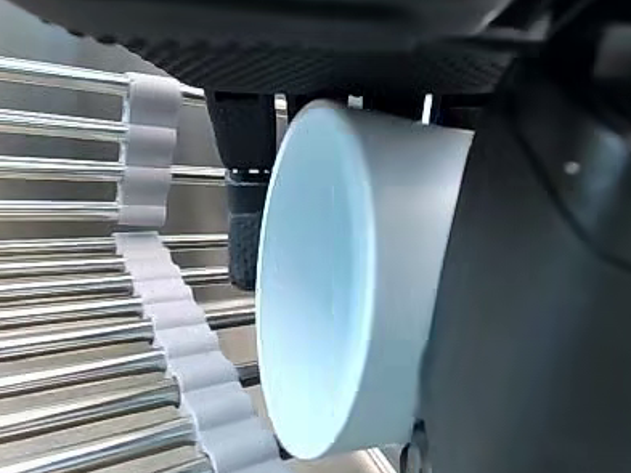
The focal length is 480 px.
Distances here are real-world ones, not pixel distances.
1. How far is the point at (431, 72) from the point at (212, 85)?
Approx. 1.5 in
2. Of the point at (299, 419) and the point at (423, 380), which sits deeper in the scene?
The point at (299, 419)
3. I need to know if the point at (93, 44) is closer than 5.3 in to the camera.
Nope
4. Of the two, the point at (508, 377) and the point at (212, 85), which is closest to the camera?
The point at (508, 377)
